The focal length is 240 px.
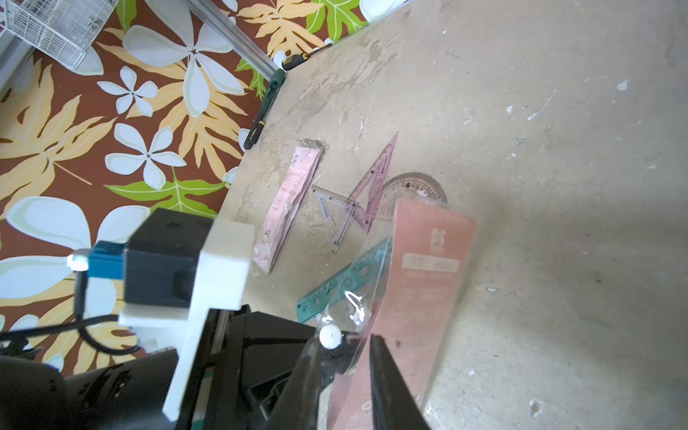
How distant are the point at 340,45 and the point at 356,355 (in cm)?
55.0

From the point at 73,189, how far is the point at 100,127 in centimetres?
13.0

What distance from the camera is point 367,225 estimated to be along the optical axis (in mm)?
293

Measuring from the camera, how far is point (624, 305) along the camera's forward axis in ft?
0.476

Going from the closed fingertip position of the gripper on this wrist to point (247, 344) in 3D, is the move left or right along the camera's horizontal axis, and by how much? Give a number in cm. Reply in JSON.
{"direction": "left", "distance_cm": 5.9}

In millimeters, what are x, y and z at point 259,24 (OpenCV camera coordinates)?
(-213, -453, 618)

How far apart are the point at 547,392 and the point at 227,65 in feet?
2.775

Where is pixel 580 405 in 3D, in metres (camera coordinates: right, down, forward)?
(0.142, 0.106, 0.143)

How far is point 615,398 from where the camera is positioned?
13.6 cm

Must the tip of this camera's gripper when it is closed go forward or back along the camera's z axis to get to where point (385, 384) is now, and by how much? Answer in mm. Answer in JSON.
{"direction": "back", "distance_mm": 25}

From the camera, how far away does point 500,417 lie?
16.3 centimetres

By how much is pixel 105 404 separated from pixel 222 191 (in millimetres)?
626

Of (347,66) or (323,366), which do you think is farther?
(347,66)

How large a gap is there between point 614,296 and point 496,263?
6.4 cm

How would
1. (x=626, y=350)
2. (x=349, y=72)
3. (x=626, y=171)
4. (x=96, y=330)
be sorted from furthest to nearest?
(x=96, y=330), (x=349, y=72), (x=626, y=171), (x=626, y=350)

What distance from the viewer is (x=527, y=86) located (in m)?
0.228

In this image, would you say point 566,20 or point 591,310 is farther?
point 566,20

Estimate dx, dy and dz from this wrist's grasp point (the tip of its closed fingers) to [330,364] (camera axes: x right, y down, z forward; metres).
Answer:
(-0.008, 0.043, 0.065)

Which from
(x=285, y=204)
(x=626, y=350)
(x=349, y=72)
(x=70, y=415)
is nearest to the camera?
(x=70, y=415)

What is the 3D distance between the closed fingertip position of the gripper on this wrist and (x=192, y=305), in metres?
0.066

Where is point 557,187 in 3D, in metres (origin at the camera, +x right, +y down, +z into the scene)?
(0.166, -0.019, 0.185)

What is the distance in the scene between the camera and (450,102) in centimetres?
27.8

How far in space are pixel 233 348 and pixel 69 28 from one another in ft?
1.773

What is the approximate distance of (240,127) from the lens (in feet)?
2.343

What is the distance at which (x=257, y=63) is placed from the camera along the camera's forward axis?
705 millimetres

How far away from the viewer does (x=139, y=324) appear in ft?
0.319

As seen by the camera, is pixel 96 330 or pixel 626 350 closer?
pixel 626 350
